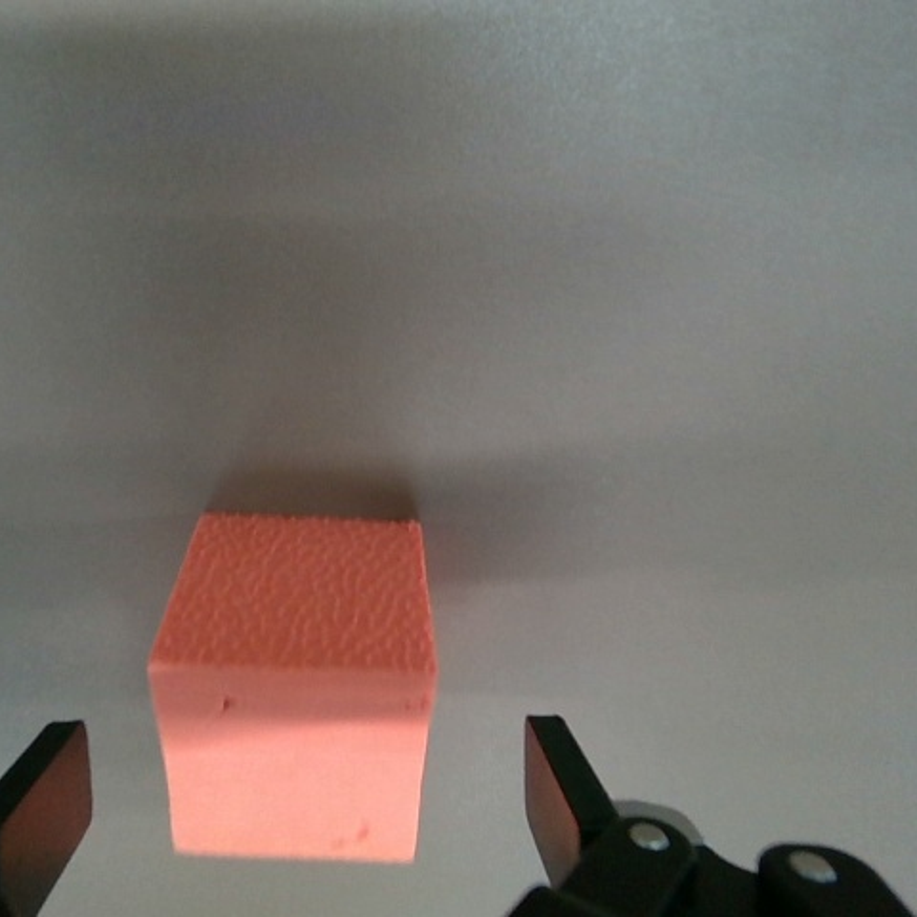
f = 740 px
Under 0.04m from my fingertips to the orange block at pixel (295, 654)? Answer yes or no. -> yes
